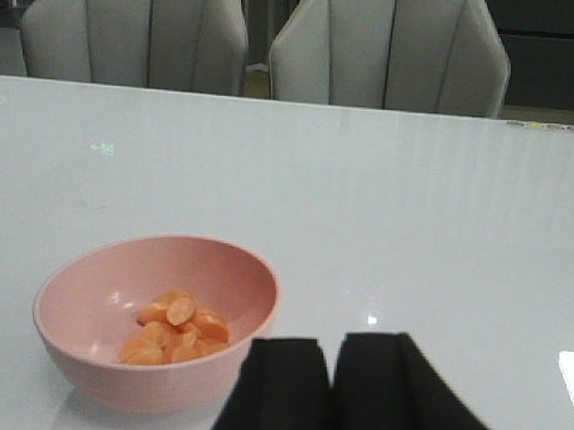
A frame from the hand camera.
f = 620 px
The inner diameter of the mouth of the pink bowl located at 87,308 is 12.7cm.
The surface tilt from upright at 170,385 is 10°.
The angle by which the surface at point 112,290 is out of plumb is 25°.
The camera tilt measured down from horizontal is 27°.
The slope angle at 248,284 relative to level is 68°.
